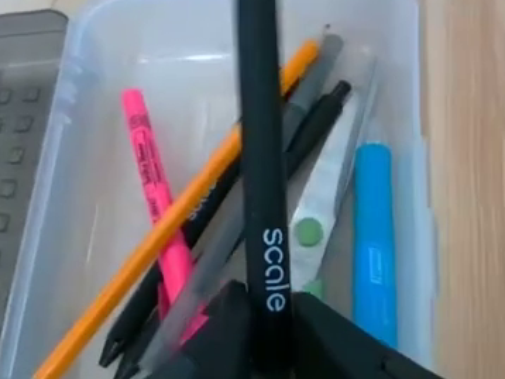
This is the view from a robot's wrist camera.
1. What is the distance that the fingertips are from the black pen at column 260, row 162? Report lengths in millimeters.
I'd put it at 38 mm.
